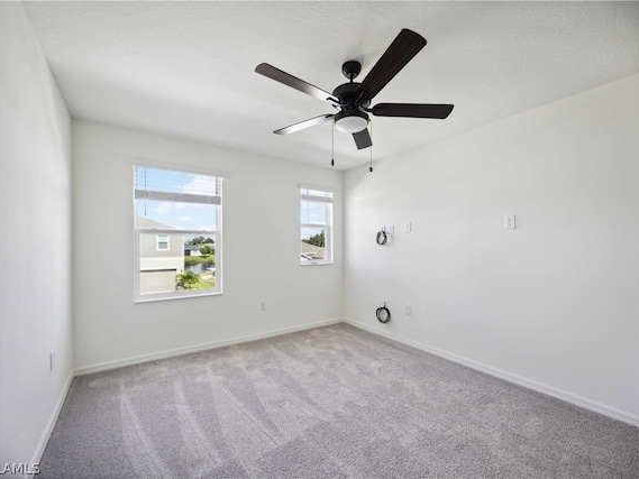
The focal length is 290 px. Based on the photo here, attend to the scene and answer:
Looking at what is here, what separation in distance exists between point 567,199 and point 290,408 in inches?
110

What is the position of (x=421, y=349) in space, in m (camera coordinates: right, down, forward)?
(1.23, 1.32, 3.49)

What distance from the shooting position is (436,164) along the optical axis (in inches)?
133

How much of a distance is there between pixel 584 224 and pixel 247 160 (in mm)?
3511

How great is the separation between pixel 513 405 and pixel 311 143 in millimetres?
3156

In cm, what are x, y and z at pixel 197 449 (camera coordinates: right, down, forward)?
(-76, 131, 182)

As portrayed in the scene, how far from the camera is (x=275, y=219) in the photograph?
406 cm

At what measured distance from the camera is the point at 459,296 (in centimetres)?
316

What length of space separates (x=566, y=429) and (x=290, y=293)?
122 inches

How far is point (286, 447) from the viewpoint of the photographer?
1.84 meters

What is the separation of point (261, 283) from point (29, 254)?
8.25 ft

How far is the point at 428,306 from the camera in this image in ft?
11.4

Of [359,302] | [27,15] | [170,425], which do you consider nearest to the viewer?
[27,15]

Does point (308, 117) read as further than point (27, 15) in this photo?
Yes

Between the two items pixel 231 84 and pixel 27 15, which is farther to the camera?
pixel 231 84

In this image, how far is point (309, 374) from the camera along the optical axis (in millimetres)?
2840

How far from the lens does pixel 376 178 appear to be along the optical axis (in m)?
4.16

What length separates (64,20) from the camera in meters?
1.59

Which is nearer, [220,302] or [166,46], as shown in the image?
[166,46]

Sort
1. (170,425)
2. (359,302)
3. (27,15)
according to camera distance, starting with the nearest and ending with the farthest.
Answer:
(27,15) < (170,425) < (359,302)

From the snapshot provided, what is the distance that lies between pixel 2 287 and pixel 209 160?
2.52m

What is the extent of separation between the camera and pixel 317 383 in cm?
266

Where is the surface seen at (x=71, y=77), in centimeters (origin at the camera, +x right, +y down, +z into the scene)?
(-180, -117, 212)
